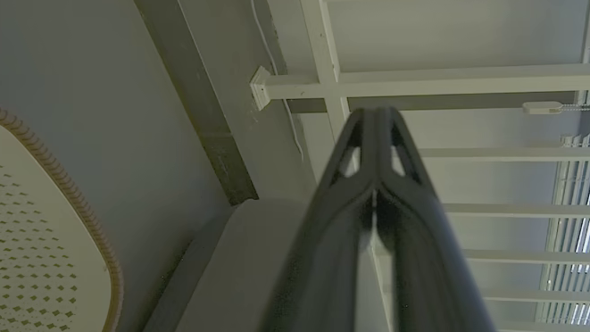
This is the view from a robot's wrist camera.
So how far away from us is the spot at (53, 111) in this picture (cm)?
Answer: 56.9 centimeters
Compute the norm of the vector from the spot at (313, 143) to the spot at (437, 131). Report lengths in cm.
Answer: 35.0 centimeters
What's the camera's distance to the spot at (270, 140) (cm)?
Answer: 101.0 centimeters
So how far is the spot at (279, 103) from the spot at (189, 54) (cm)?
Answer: 34.8 centimeters
